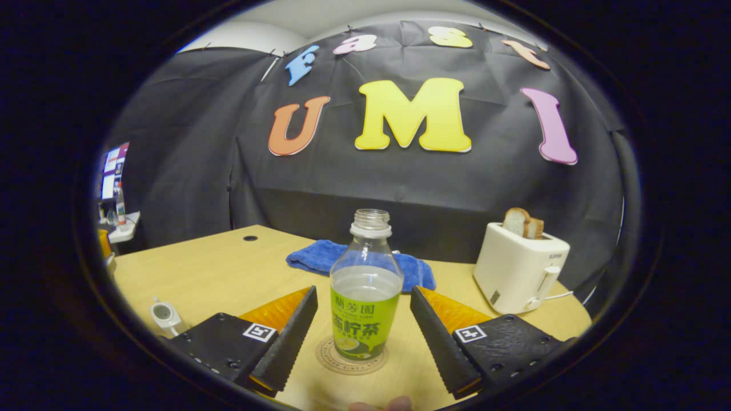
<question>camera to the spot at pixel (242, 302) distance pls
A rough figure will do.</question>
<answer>I'd say 24 cm.</answer>
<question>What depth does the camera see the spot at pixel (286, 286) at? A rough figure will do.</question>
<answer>Close to 32 cm.</answer>
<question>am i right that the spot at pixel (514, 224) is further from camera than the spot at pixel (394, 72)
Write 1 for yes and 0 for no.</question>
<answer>0</answer>
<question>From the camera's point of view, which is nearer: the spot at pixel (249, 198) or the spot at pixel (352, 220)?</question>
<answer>The spot at pixel (352, 220) is the nearer one.</answer>
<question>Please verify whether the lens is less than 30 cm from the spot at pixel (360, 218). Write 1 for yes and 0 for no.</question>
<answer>1</answer>
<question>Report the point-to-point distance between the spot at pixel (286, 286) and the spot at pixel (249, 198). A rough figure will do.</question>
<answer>That's roughly 67 cm.</answer>
